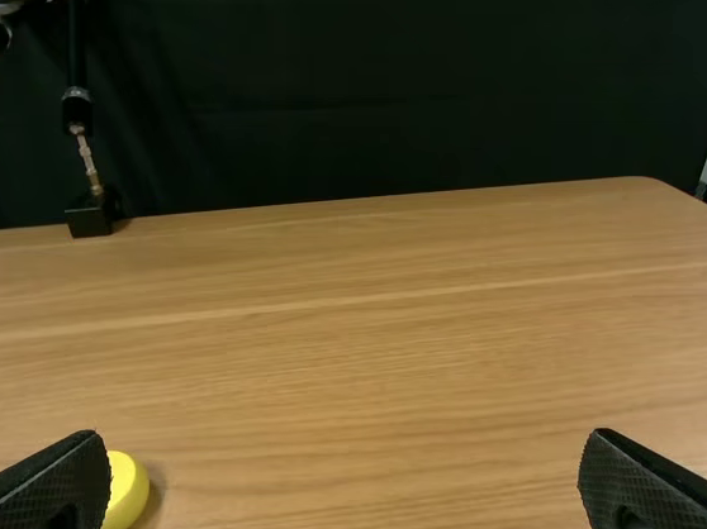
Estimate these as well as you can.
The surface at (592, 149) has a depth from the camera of 750 millimetres.
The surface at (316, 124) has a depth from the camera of 688 millimetres.
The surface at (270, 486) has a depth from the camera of 264 millimetres.
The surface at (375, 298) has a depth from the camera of 425 millimetres.
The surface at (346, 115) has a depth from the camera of 687 millimetres.
